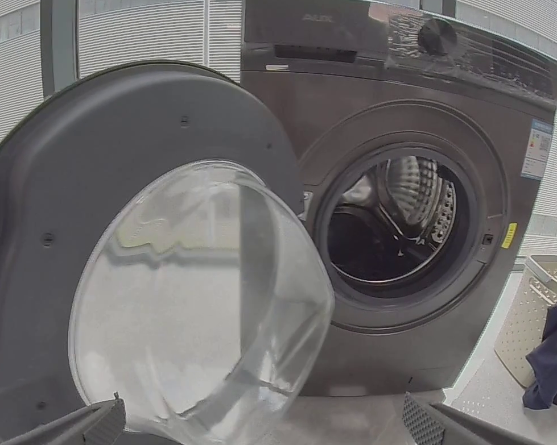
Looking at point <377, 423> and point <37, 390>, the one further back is point <377, 423>.
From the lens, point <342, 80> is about 42cm away.
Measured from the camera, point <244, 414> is 30cm away.
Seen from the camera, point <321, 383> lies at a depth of 65cm.
